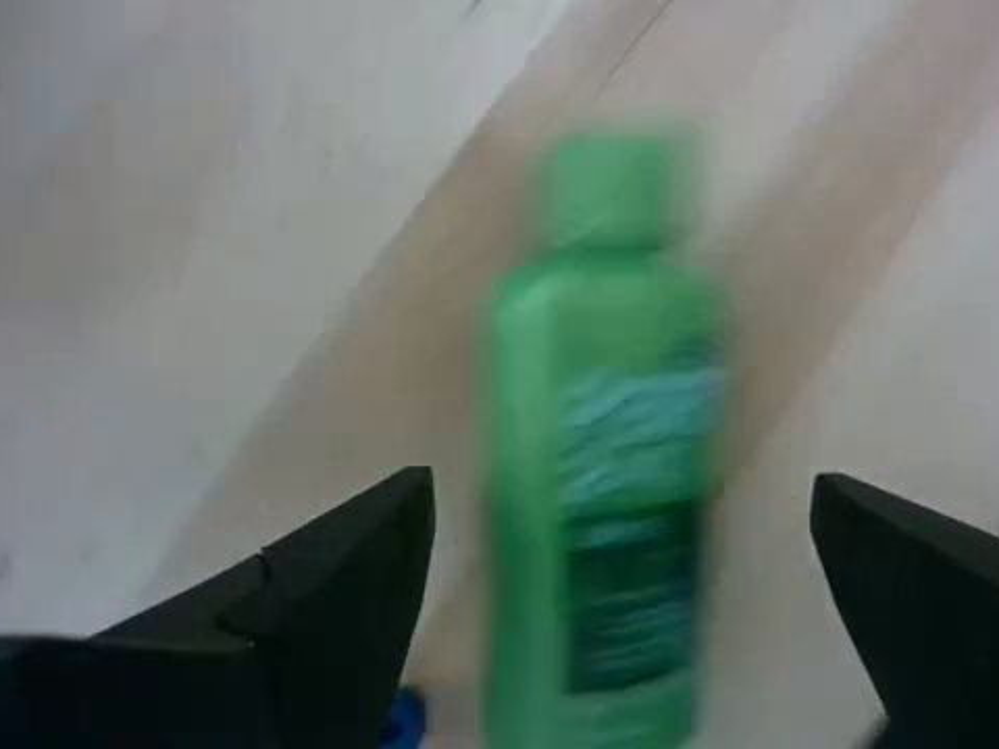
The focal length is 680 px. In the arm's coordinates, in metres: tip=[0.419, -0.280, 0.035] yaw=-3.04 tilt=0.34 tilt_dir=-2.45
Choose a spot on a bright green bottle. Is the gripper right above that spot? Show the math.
Bright green bottle: pixel (604, 440)
Where the gripper would land: (626, 498)
Error right in the picture ≈ -0.009 m
Error up in the picture ≈ 0.014 m
Picture right, in the arm's axes = (cos(yaw), sin(yaw)) = (cos(-3.04), sin(-3.04)) = (-0.995, -0.101)
Picture up, in the arm's axes = (-sin(yaw), cos(yaw)) = (0.101, -0.995)
Move = error right × picture right + error up × picture up = -0.009 × (-0.995, -0.101) + 0.014 × (0.101, -0.995) = (0.010, -0.013) m
Target = tip + move = (0.419, -0.280) + (0.010, -0.013) = (0.429, -0.293) m
Distance to move = √(0.010² + (-0.013)²) = 0.016 m
Lined up (within 0.02 m)? 0.016 < 0.02, so yes
